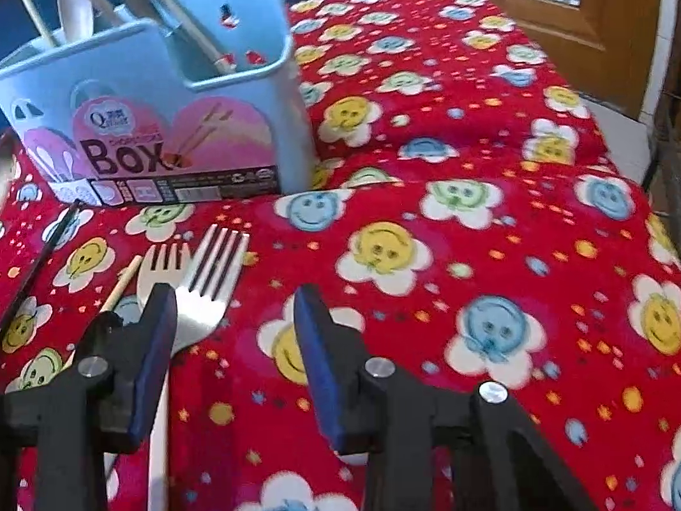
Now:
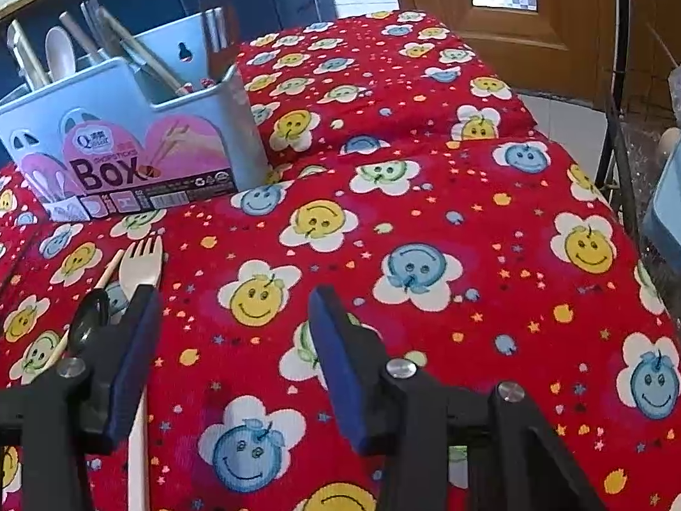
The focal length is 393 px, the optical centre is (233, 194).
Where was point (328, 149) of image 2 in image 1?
[386, 147]
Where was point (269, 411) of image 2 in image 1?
[315, 494]
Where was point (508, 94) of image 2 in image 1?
[584, 112]
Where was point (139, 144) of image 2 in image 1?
[166, 127]
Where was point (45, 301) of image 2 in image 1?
[47, 307]
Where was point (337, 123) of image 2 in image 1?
[401, 119]
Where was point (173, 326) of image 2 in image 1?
[203, 369]
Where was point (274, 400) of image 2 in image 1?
[322, 482]
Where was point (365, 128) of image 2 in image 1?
[431, 130]
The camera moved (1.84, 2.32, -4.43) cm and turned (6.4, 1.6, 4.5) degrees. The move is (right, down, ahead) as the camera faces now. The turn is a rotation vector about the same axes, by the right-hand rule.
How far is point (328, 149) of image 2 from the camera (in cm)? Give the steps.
In image 1: (386, 147)
Lens distortion: too large to triangulate
Depth by eye: about 28.0 cm
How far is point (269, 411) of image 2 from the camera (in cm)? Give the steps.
In image 1: (315, 494)
Lens distortion: too large to triangulate
Depth by eye: about 13.0 cm
